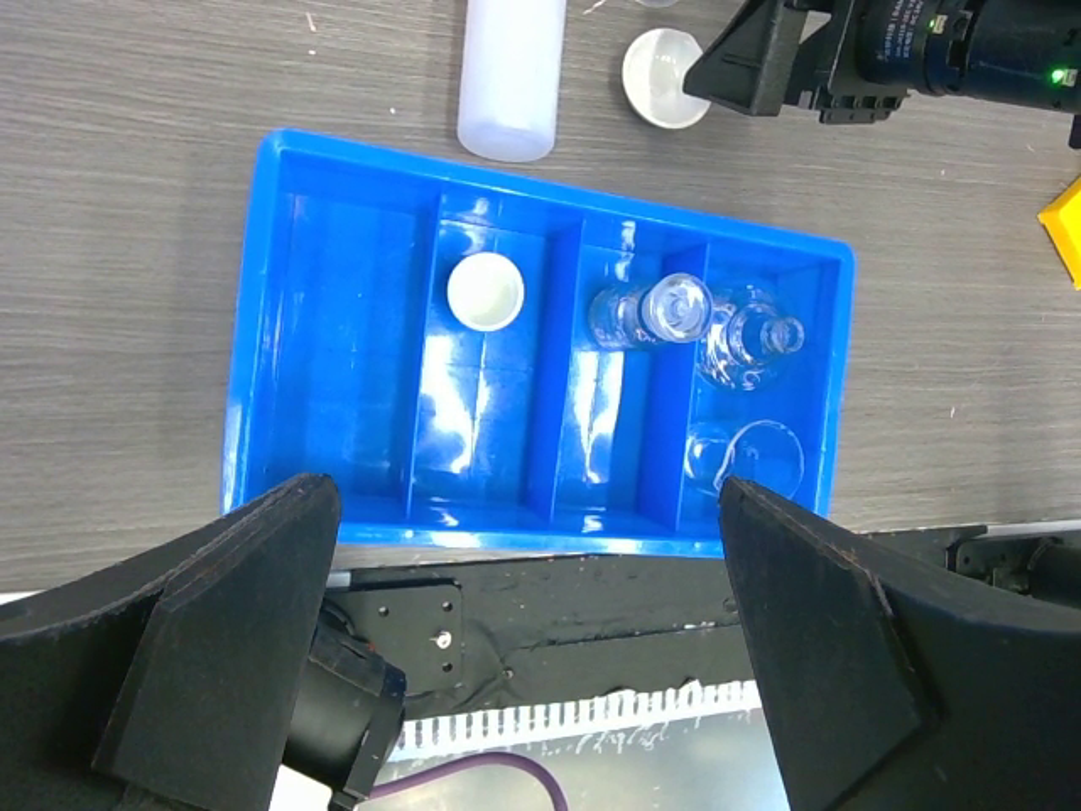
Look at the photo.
need width of the small white round dish at pixel 485,288
Tell me briefly.
Somewhere near 1.8 inches.
Can you estimate how long the blue tray is? Tell me briefly.
About 13.6 inches, I think.
Looking at the blue tray, how wide is it? Tell me briefly.
My estimate is 7.6 inches.
camera to the small white round dish at pixel 485,288 distance pls
Tell me briefly.
Estimated at 15.3 inches.
In three-dimensional space, how far apart are the blue tray at pixel 519,438 and the white squeeze bottle at pixel 509,102? Tell me briefly.
They're about 8.0 inches apart.
